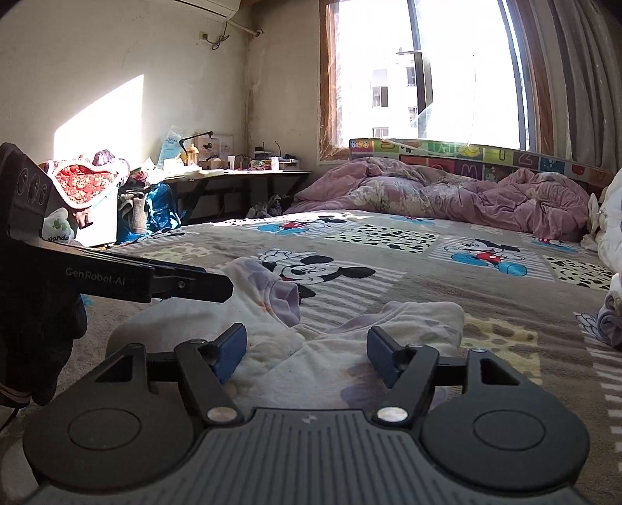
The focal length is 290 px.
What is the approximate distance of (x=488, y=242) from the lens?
0.776 metres

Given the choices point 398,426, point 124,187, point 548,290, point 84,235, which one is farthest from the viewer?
point 124,187

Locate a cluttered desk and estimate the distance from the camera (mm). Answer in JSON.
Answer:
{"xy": [233, 174], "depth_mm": 1503}

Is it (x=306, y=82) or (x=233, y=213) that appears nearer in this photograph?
(x=306, y=82)

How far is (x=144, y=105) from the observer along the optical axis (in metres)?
1.511

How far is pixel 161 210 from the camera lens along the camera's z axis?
1.338 meters

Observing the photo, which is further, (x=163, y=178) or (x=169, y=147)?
(x=169, y=147)

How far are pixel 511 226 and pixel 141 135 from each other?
2174 mm

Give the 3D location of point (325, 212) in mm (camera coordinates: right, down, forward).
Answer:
(82, -218, 1260)

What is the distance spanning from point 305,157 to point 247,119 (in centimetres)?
72.2

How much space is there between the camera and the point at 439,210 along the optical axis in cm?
124.1

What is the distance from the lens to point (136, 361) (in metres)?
0.071

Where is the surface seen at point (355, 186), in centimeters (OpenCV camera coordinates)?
(26.8, -41.8, 155.2)

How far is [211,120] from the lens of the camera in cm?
198.3

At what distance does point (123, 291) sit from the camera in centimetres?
13.2

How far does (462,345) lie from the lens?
0.274 meters

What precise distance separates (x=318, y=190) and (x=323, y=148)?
46.5cm

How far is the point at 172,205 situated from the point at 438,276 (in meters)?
1.377
